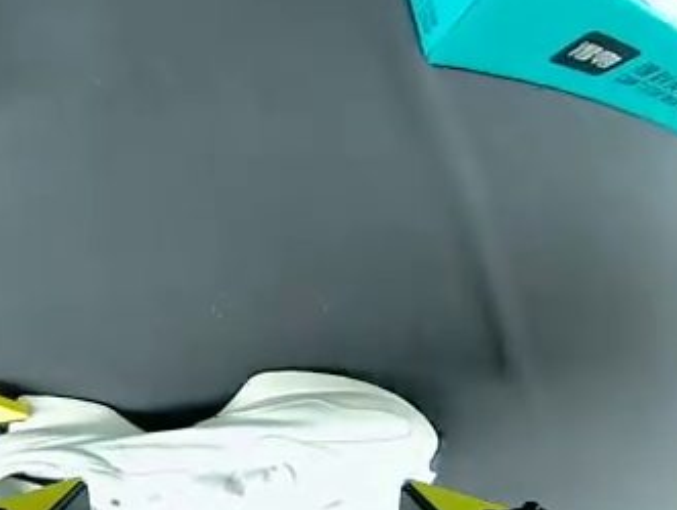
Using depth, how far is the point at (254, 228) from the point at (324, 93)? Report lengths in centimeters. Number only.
10.1
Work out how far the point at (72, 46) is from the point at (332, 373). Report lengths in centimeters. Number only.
29.0
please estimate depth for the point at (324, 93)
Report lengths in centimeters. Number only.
27.0
